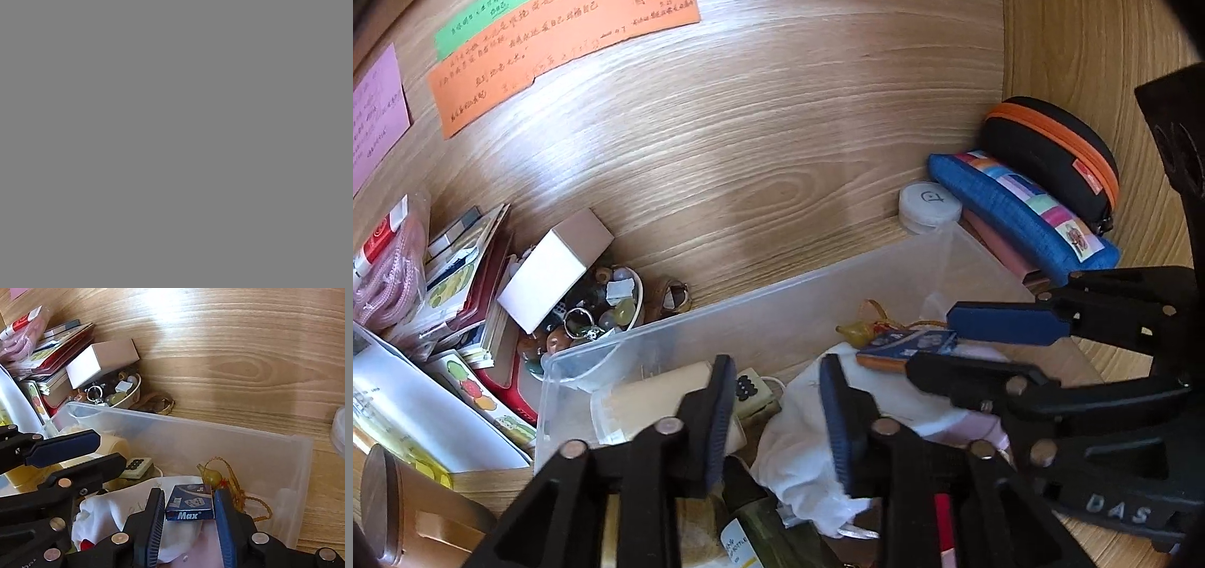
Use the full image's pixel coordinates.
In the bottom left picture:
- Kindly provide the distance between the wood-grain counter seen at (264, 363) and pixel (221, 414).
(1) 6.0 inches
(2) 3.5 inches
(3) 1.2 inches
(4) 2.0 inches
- 2
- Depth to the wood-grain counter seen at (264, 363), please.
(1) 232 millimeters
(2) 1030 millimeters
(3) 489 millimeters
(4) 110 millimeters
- 1
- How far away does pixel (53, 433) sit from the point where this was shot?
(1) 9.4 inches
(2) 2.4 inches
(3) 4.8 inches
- 1
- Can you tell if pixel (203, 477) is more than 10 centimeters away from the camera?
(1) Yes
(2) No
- 1
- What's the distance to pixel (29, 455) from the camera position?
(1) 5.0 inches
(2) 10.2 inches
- 1
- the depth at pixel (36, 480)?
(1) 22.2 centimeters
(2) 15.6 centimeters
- 2
